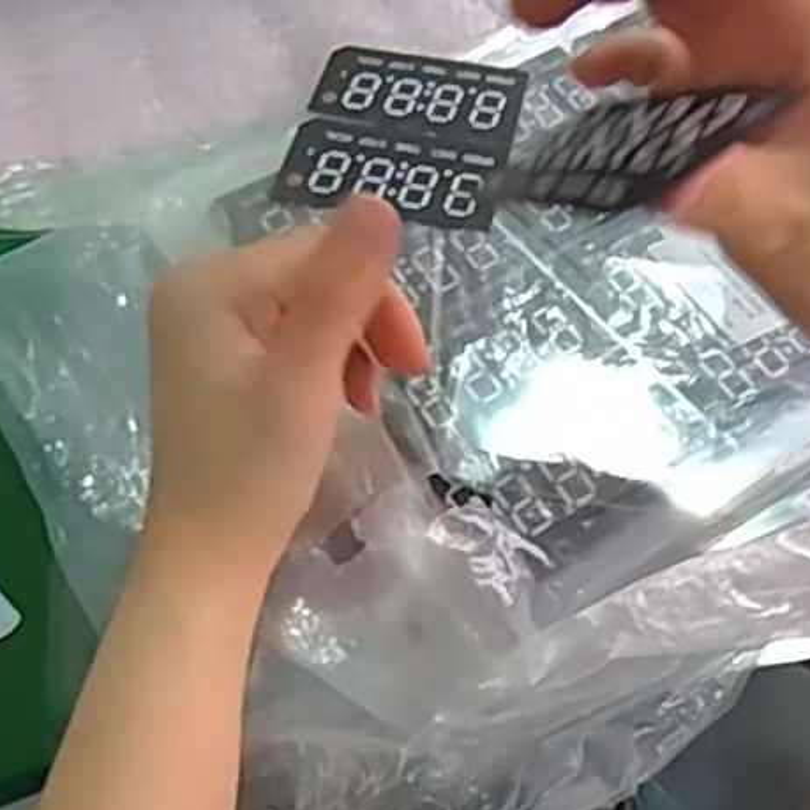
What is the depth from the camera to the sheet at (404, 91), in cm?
44.5
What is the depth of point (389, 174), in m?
0.416
